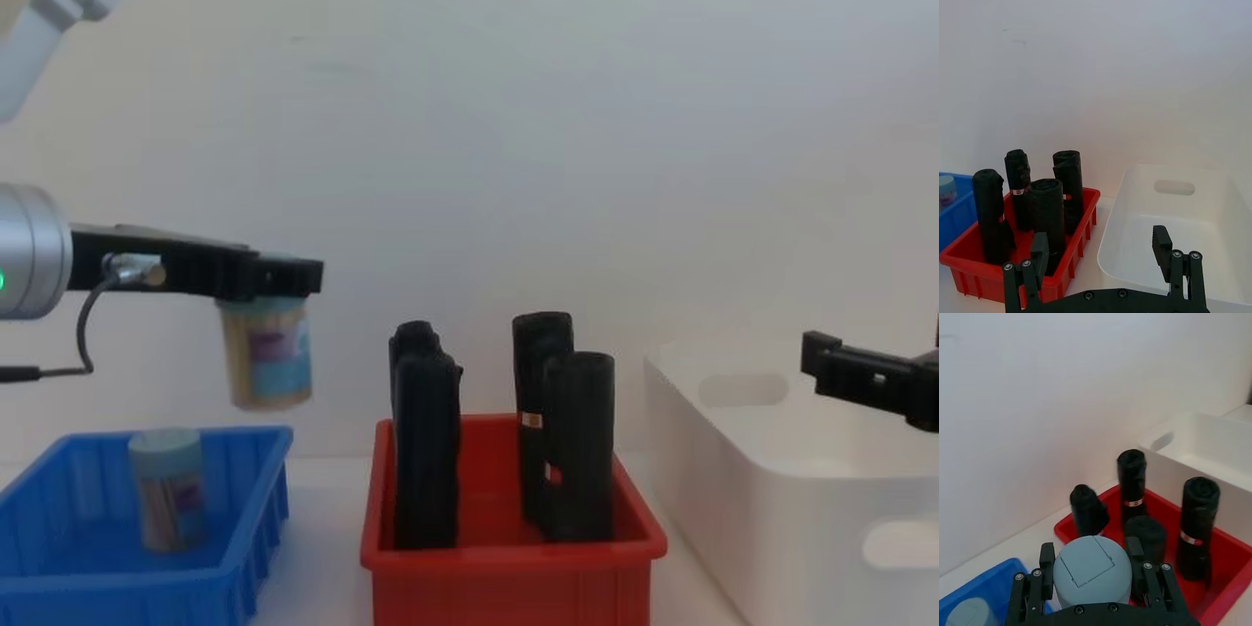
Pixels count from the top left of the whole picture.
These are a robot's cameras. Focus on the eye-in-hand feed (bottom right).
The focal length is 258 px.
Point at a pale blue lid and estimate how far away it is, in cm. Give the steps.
Pixel: (1090, 570)
Edge pixels: (1053, 573), (1131, 567)
Span in the image = sqrt((1131 - 1053)**2 + (573 - 567)**2) = 78 px
True span ~ 5.0 cm
Depth = focal length * true span / span in the image = 258 * 5.0 / 78 = 16.5 cm
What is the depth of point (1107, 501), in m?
0.460
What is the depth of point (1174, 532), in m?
0.425
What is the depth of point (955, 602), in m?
0.329
